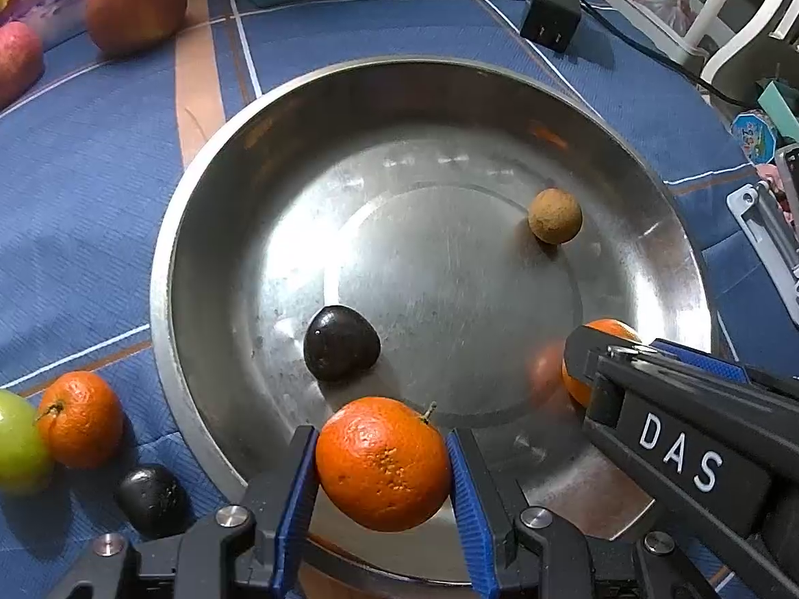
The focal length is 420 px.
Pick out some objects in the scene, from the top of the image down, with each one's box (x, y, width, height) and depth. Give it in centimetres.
1. brown longan fruit: [528, 188, 55, 56], 16.4 cm
2. black stone: [303, 305, 78, 77], 13.9 cm
3. black stone: [114, 464, 74, 75], 11.8 cm

